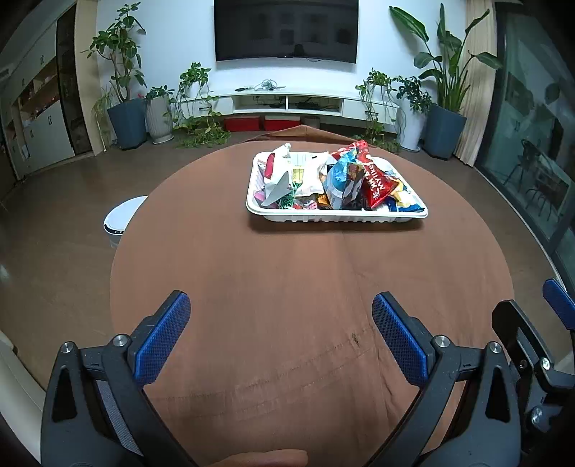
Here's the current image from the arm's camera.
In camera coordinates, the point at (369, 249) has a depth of 27.5 centimeters.
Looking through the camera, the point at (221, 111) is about 180.8 centimeters away.
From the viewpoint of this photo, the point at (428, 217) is 32.7 centimeters away.
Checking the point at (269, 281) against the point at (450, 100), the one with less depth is the point at (269, 281).
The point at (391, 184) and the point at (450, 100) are 215.1 centimeters apart.
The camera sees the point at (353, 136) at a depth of 188.2 centimeters.
